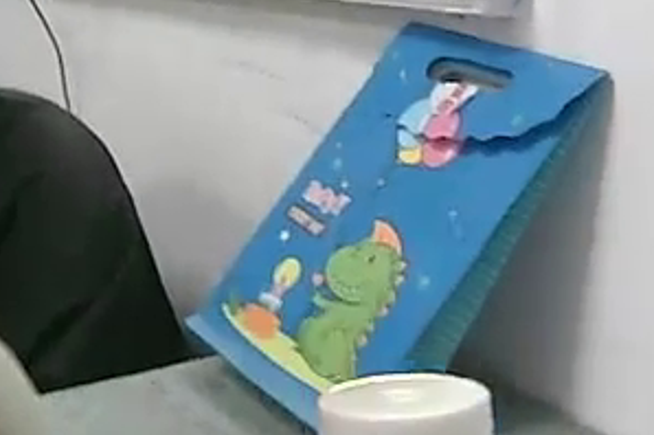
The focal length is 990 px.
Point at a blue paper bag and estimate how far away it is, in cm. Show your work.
Position in the image: (404, 238)
Opposite edges: (275, 400), (530, 51)
Size in pixels = √((530 − 275)² + (400 − 51)²) = 432 px
Real size ≈ 28.9 cm
Depth = focal length × real size ÷ size in pixels = 990 × 28.9 ÷ 432 = 66.2 cm
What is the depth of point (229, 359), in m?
0.725
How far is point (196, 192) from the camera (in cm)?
117.2
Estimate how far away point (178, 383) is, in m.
0.710
